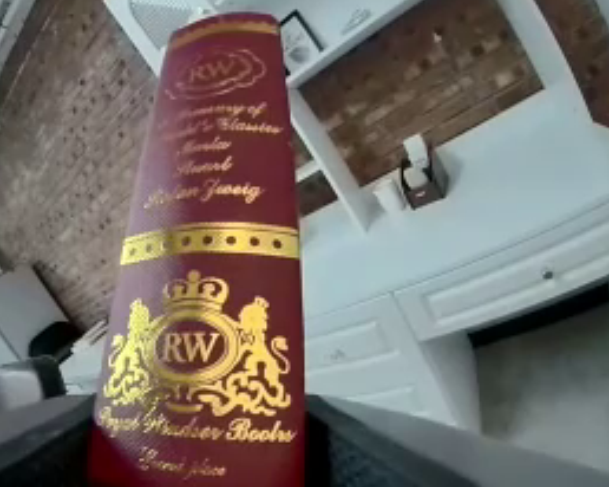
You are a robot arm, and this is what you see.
Camera distance of the surface at (369, 173)? Give it in centimeters.
136 cm.
the depth at the surface at (338, 13)? Give it in centimeters.
106 cm.
The surface at (164, 450) nearer to the lens than the surface at (1, 223)?
Yes.
Let me know the depth of the surface at (381, 117). Give it in centimeters.
126 cm.
Let me know the depth of the surface at (468, 346). Give it in centimeters.
129 cm.
